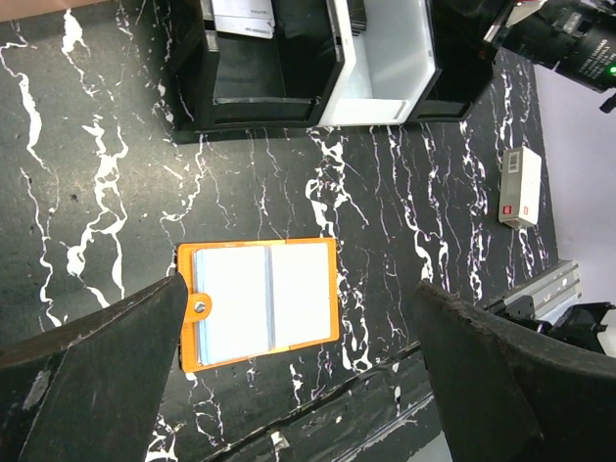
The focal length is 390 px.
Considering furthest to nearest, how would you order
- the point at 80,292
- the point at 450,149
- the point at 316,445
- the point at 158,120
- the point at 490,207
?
the point at 490,207 → the point at 450,149 → the point at 316,445 → the point at 158,120 → the point at 80,292

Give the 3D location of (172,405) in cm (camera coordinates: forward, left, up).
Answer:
(29.9, 10.7, -13.8)

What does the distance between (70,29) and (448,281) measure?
478mm

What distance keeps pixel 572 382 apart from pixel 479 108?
58.8cm

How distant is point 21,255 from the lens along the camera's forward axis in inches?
9.70

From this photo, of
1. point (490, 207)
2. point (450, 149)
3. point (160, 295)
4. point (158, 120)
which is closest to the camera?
point (160, 295)

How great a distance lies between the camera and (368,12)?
16.65 inches

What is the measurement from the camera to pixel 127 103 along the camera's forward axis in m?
0.288

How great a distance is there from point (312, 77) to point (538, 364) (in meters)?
0.311

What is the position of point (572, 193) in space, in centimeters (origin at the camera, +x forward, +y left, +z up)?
(70.8, -48.7, 6.9)

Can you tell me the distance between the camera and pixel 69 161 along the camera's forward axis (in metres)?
0.264

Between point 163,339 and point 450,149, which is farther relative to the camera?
point 450,149

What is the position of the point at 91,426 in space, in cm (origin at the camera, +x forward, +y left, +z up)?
(8.3, 4.8, -4.3)

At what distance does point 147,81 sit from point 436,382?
0.293 metres

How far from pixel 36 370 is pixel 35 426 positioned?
1.0cm

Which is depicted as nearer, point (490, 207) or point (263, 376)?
point (263, 376)

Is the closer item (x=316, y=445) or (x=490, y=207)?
(x=316, y=445)

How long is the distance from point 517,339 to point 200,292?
0.257 meters

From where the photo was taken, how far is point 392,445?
1.426 ft

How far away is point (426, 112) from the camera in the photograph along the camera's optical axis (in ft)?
1.445

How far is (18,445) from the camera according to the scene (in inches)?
2.55

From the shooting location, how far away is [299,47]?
34.2 centimetres

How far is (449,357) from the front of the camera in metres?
0.112
